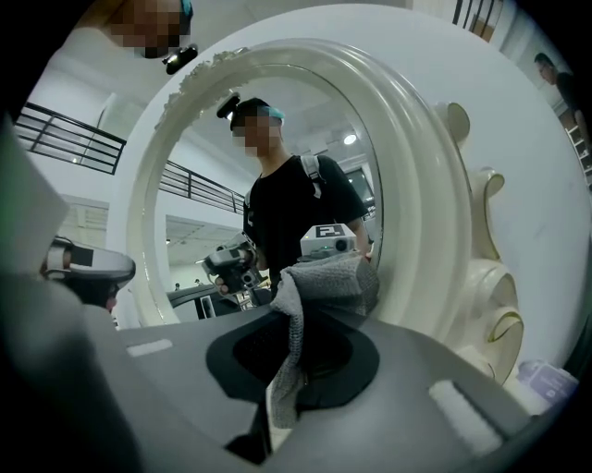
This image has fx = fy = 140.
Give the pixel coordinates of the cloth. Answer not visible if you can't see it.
(326, 277)
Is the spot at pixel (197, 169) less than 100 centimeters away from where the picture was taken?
No.
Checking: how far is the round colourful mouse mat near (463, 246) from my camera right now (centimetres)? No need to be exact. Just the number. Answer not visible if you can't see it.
not visible
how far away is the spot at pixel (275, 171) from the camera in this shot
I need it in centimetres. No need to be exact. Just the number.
52
